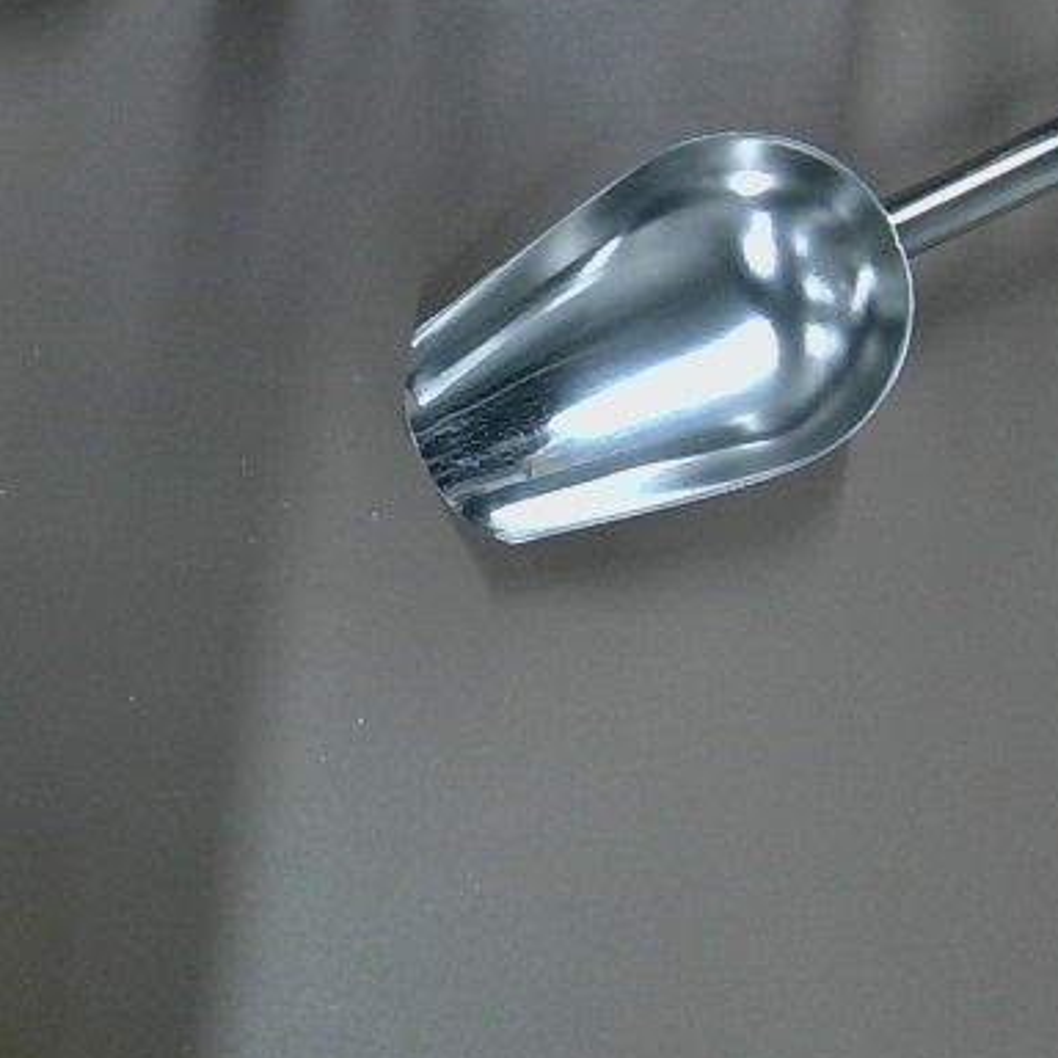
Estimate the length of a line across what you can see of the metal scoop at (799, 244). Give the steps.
Physical size ~ 8.4 cm
Endpoints: (726, 135), (891, 382)
Size in pixels = sqrt((891 - 726)**2 + (382 - 135)**2) = 297 px
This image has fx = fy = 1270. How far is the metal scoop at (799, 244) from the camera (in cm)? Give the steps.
Distance from the camera = focal length * physical size / size in pixels = 1270 * 8.4 / 297 = 35.9 cm
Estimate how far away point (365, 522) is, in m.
0.395
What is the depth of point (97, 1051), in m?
0.387
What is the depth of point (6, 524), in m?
0.393
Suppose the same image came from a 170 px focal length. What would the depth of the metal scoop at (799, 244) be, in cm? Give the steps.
Distance from the camera = focal length * physical size / size in pixels = 170 * 8.4 / 297 = 4.8 cm
